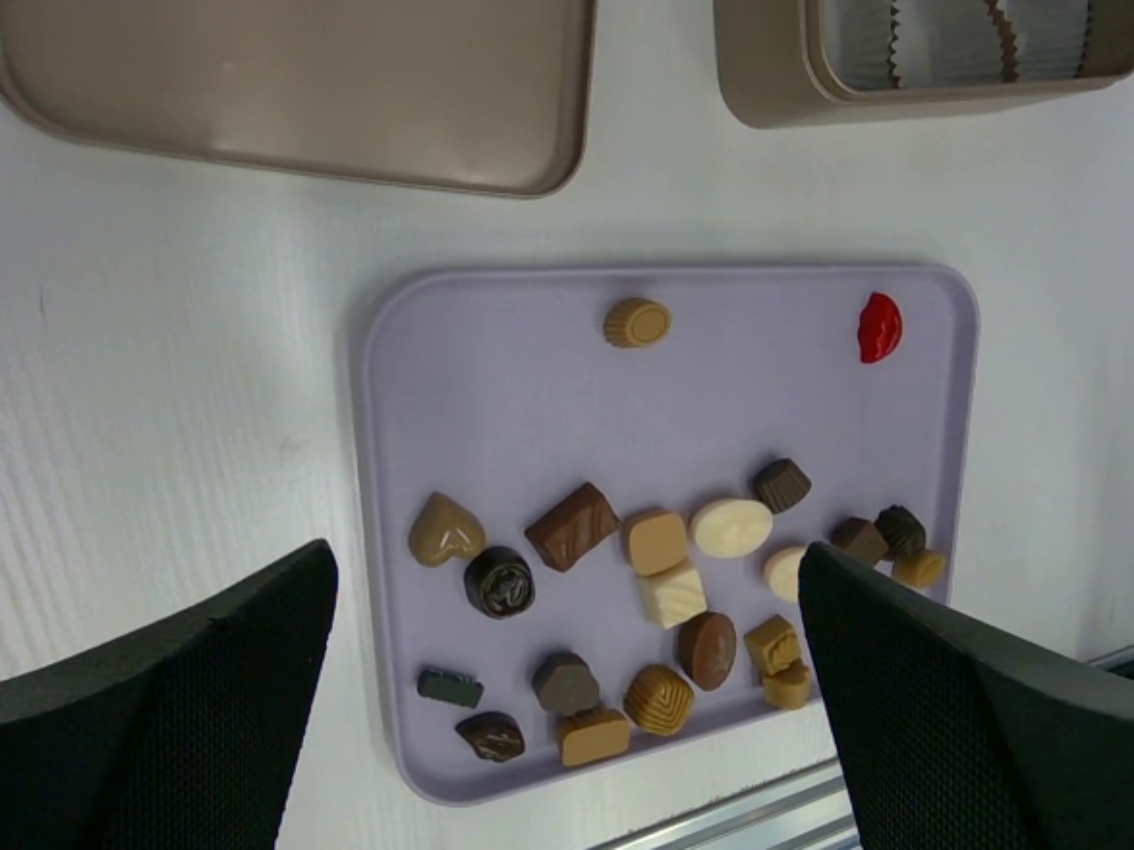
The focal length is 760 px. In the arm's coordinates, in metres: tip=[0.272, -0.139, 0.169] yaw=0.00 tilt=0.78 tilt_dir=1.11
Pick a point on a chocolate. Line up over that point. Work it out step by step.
Chocolate: at (497, 574)
Where the gripper would land: (405, 444)
Error right in the image ≈ 0.031 m
Error up in the image ≈ -0.052 m
Image right, in the arm's axes = (cos(yaw), sin(yaw)) = (cos(0.00), sin(0.00)) = (1.000, 0.000)
Image up, in the arm's axes = (-sin(yaw), cos(yaw)) = (0.000, 1.000)
Move = error right × image right + error up × image up = 0.031 × (1.000, 0.000) + (-0.052) × (0.000, 1.000) = (0.031, -0.052) m
New position = tip + move = (0.272, -0.139) + (0.031, -0.052) = (0.303, -0.191) m
Distance to move = √(0.031² + (-0.052)²) = 0.061 m
Lined up before moving (within 0.02 m)? 0.061 ≥ 0.02, so no
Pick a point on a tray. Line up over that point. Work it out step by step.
Tray: at (458, 95)
Where the gripper would land: (405, 444)
Error right in the image ≈ 0.023 m
Error up in the image ≈ 0.124 m
Image right, in the arm's axes = (cos(yaw), sin(yaw)) = (cos(0.00), sin(0.00)) = (1.000, 0.000)
Image up, in the arm's axes = (-sin(yaw), cos(yaw)) = (0.000, 1.000)
Move = error right × image right + error up × image up = 0.023 × (1.000, 0.000) + 0.124 × (0.000, 1.000) = (0.023, 0.124) m
New position = tip + move = (0.272, -0.139) + (0.023, 0.124) = (0.295, -0.015) m
Distance to move = √(0.023² + 0.124²) = 0.126 m
Lined up before moving (within 0.02 m)? 0.126 ≥ 0.02, so no
